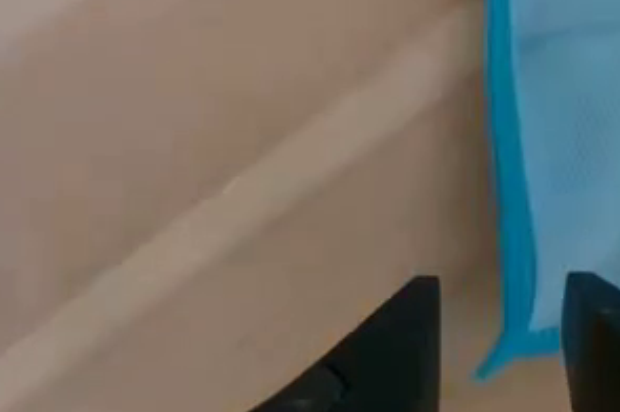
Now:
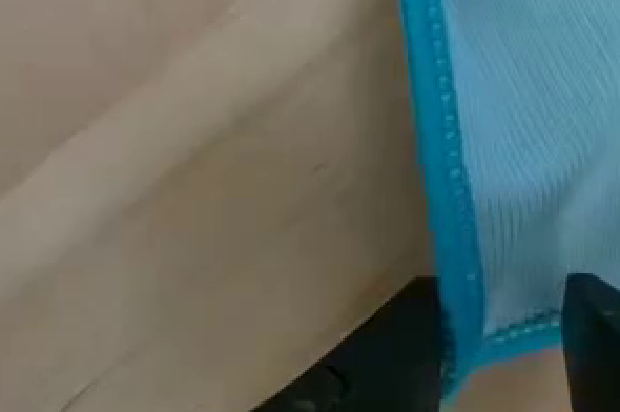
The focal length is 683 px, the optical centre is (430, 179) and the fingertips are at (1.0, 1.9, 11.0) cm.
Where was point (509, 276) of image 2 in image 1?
[550, 283]
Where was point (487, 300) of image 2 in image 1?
[535, 302]
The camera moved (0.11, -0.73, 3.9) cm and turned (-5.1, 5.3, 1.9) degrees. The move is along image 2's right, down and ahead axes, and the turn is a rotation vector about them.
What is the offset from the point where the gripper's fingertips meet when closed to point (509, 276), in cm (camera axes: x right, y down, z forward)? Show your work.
In image 1: (550, 283)
Lens distortion: small
With the camera's turn undone = (550, 283) rotated by (5.1, -5.3, -1.9) degrees = (487, 218)
Shift in y = 218 - 276 = -58 px
Pixels from centre = 218 - 179 = 39 px
Depth = (focal length * move down - pixels from centre * move ahead) / shift = (683 * (-0.73) - 39 * 3.9) / (-58) = (-498.59 - 152.1) / (-58) = -650.69 / (-58) = 11.2 cm
Right of the camera = (x - centre x) * depth / focal length = (509 - 430) * 11.2 / 683 = 1.3 cm
Down from the camera = (y - centre y) * depth / focal length = (276 - 179) * 11.2 / 683 = 1.6 cm
From the fingertips = (right, down, depth) - fingertips = (1.3, 1.6, 11.2) - (1.0, 1.9, 11.0) = (0.3, -0.3, 0.2) cm
Is that point where the fingertips would close? yes
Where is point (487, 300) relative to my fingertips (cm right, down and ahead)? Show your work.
In image 1: (535, 302)
Lens distortion: small
With the camera's turn undone = (535, 302) rotated by (5.1, -5.3, -1.9) degrees = (473, 237)
Shift in y = 237 - 300 = -63 px
Pixels from centre = 237 - 179 = 58 px
Depth = (focal length * move down - pixels from centre * move ahead) / shift = (683 * (-0.73) - 58 * 3.9) / (-63) = (-498.59 - 226.2) / (-63) = -724.79 / (-63) = 11.5 cm
Right of the camera = (x - centre x) * depth / focal length = (487 - 430) * 11.5 / 683 = 1.0 cm
Down from the camera = (y - centre y) * depth / focal length = (300 - 179) * 11.5 / 683 = 2.0 cm
From the fingertips = (right, down, depth) - fingertips = (1.0, 2.0, 11.5) - (1.0, 1.9, 11.0) = (0.0, 0.1, 0.5) cm
Is that point where the fingertips would close? yes
